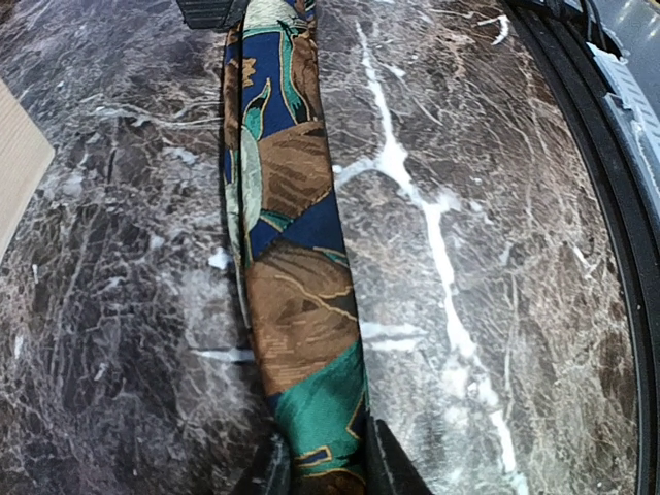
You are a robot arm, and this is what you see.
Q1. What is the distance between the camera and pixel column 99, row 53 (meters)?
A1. Maybe 0.153 meters.

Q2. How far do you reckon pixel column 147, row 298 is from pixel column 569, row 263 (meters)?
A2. Roughly 0.166 meters in a straight line.

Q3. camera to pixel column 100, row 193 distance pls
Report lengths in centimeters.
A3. Approximately 12.1 centimeters.

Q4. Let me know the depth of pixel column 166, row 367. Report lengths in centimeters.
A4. 10.1 centimeters, roughly.

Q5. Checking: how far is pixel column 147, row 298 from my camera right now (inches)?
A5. Estimated at 4.3 inches.

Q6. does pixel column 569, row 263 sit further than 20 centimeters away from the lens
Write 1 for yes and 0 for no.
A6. 0

